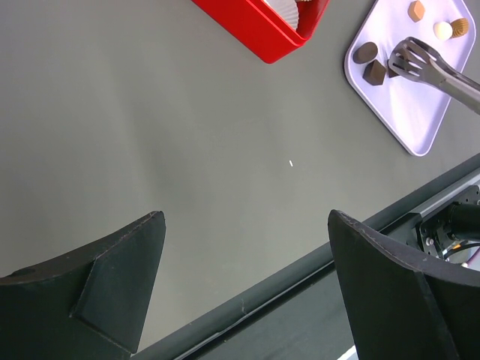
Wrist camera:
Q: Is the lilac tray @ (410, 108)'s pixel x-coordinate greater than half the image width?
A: yes
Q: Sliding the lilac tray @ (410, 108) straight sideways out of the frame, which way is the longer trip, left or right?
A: left
